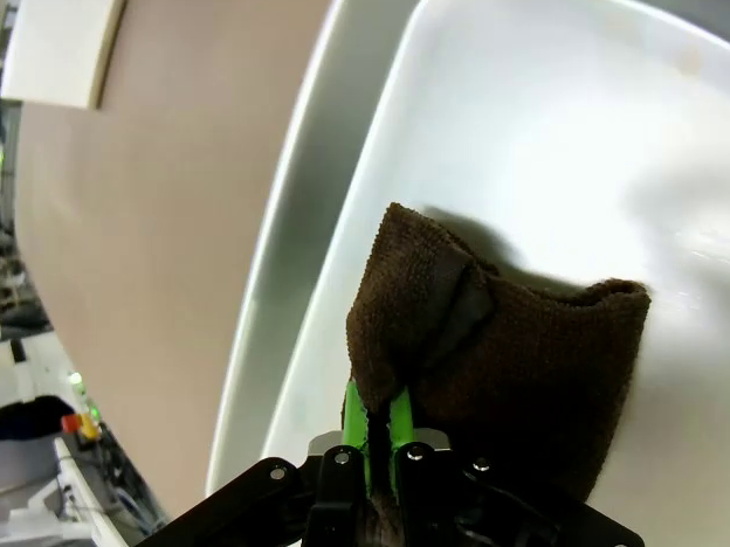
The distance between the lens and the cloth seen at <515, 355> is 12 centimeters.
Looking at the surface at <446, 319> and the surface at <371, 223>, what sits nearer the lens is the surface at <446, 319>.
Of the surface at <167, 90> and the surface at <661, 381>, the one nearer the lens is the surface at <661, 381>.
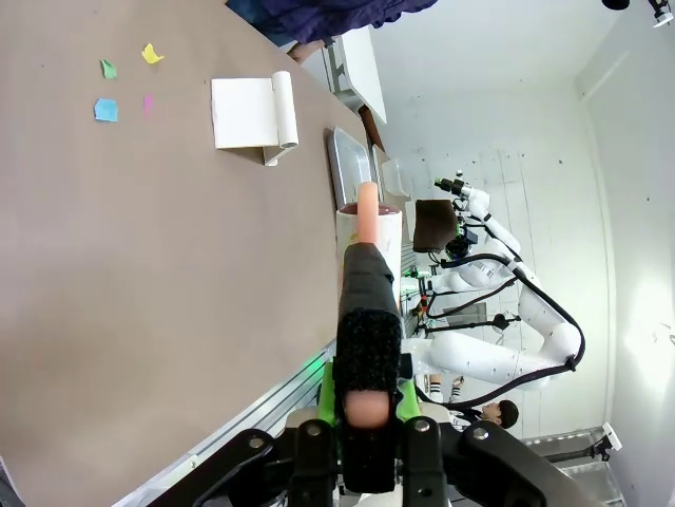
The distance between the lens and the surface at <152, 464> is 32 centimeters.
Looking at the surface at <517, 154> and the dark fuzzy stick seen at <368, 318>, what sits nearer the lens is the dark fuzzy stick seen at <368, 318>.
Of the surface at <632, 306> and the surface at <262, 302>, the one nearer the lens is the surface at <262, 302>.
